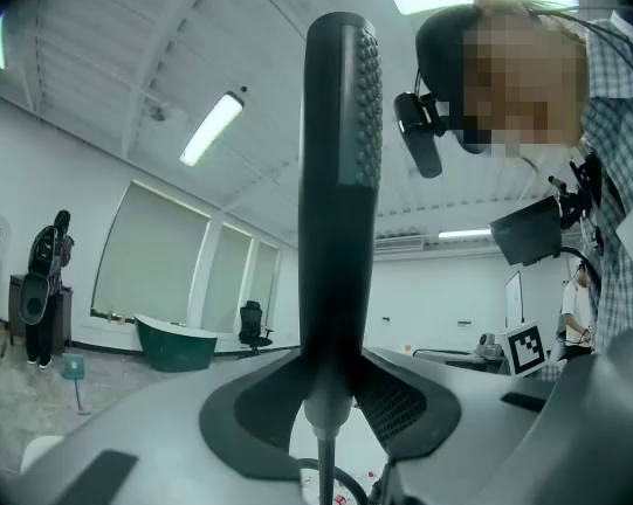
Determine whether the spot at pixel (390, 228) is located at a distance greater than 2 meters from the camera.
Yes.
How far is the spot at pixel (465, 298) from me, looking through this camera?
316.5 centimeters.
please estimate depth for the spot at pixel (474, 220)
258.5 centimeters.
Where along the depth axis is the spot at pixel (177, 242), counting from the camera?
264.4 centimeters.
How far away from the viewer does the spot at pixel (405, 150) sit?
177.5 centimeters.
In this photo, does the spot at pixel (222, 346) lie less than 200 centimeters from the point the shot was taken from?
No.
